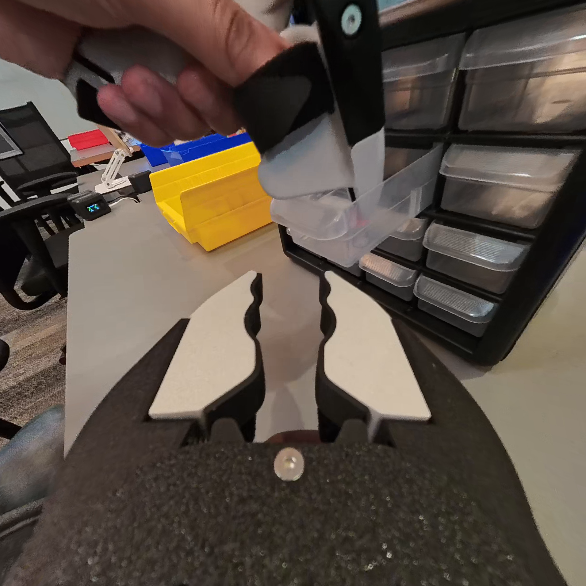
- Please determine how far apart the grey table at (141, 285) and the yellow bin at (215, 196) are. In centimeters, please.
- roughly 17.4 centimeters
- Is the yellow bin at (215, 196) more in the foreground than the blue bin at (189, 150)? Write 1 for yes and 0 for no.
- 1
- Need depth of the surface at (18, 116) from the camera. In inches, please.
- roughly 66.5 inches
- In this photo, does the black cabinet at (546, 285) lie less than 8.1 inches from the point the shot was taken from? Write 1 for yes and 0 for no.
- 1
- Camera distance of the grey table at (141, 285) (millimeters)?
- roughly 372 millimeters
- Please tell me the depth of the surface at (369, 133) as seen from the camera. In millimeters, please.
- roughly 103 millimeters
